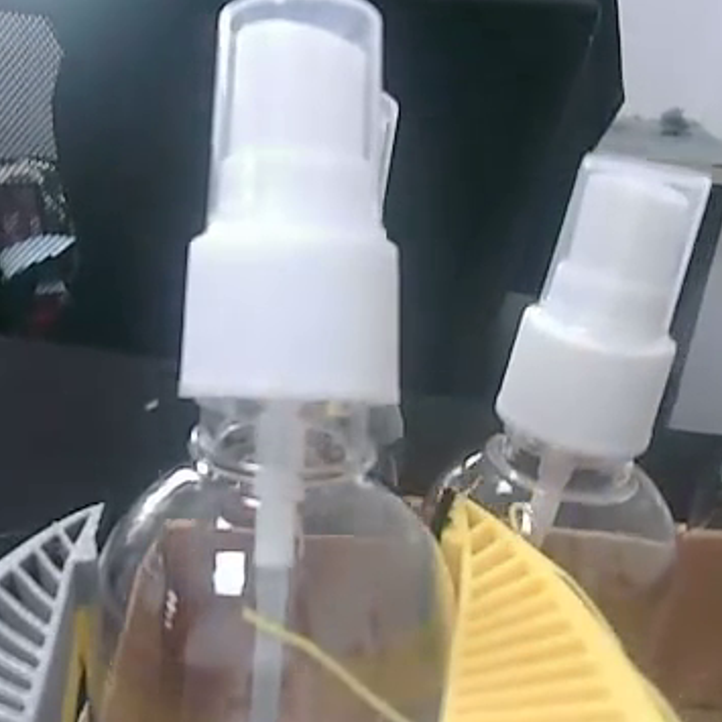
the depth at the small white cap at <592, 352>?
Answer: 13.3cm
